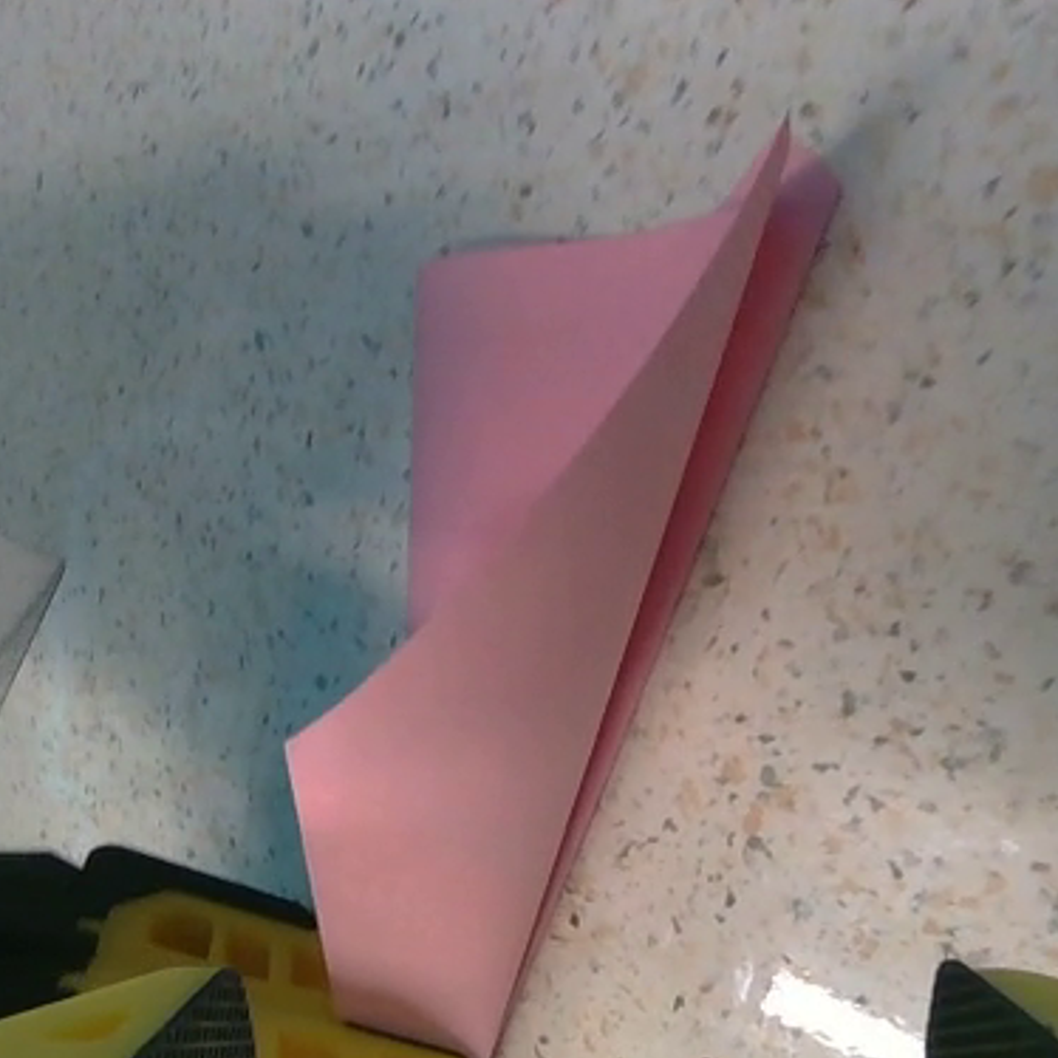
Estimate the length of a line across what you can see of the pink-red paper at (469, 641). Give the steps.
Physical size ≈ 12.1 cm
Edge pixels: (333, 987), (630, 235)
Size in the image = √((630 - 333)² + (987 - 235)²) = 809 px
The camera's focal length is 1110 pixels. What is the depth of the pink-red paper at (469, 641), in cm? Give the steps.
Depth = focal length · physical size / size in the image = 1110 · 12.1 / 809 = 16.6 cm
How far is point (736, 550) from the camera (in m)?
0.150
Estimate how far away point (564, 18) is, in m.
0.171
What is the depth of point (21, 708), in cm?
33.1
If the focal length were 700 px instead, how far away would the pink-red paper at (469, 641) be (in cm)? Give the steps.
Depth = focal length · physical size / size in the image = 700 · 12.1 / 809 = 10.5 cm
